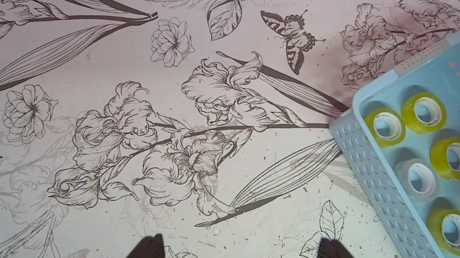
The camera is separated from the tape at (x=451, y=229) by 33.4 centimetres.
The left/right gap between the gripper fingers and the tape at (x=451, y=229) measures 24.9 centimetres right.
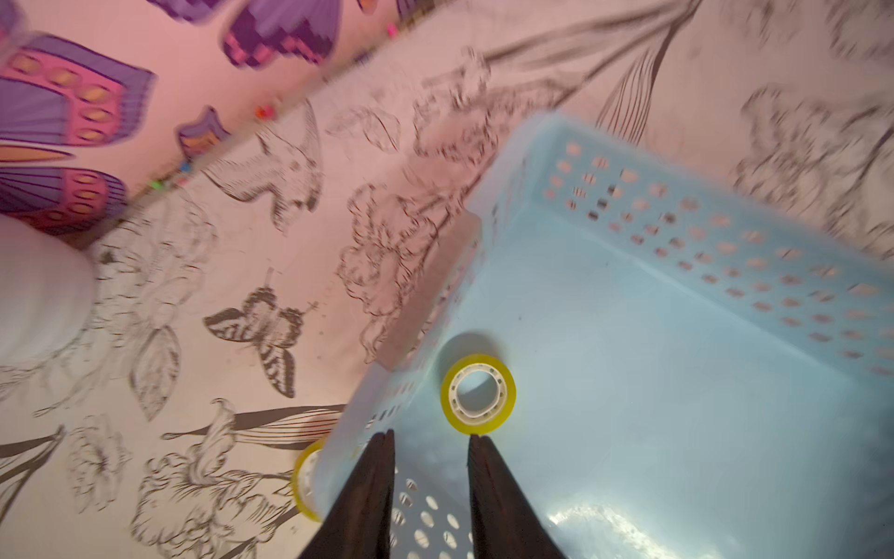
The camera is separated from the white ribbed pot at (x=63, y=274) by 25.7 centimetres.
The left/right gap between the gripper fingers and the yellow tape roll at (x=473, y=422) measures 2.6 centimetres right.
